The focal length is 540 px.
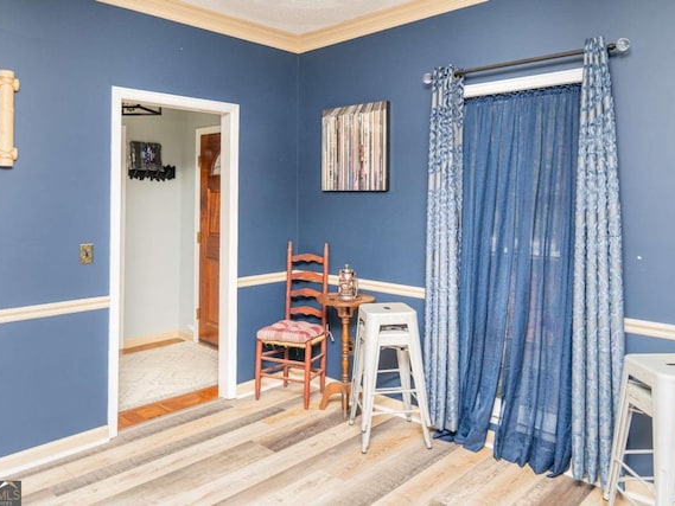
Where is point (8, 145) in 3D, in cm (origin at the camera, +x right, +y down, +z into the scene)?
(-163, -53, 264)

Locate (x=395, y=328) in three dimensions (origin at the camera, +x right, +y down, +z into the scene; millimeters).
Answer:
(336, 439, 3138)

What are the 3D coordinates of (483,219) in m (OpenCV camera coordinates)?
(0.83, -0.19, 3.11)

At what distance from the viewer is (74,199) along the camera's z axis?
293cm

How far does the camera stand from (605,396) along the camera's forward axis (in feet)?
8.41

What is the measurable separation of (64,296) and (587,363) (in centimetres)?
271

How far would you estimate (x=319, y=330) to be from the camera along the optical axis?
382cm

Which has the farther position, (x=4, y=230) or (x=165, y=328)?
(x=165, y=328)

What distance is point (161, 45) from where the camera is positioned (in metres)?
3.30

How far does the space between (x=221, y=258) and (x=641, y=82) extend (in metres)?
2.74

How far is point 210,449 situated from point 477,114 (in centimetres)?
245

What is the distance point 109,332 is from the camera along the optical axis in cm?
312

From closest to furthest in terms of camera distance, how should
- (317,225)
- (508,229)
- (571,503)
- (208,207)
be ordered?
1. (571,503)
2. (508,229)
3. (317,225)
4. (208,207)

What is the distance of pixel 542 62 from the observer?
113 inches

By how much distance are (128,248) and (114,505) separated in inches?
114

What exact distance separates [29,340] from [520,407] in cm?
263

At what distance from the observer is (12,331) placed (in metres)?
2.72

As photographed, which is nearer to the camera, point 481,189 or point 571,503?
point 571,503

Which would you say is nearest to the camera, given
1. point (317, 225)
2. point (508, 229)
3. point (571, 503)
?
point (571, 503)

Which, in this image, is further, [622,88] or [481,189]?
[481,189]

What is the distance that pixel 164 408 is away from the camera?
11.9 feet

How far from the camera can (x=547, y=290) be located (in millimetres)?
2856

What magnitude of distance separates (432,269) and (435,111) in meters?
0.93
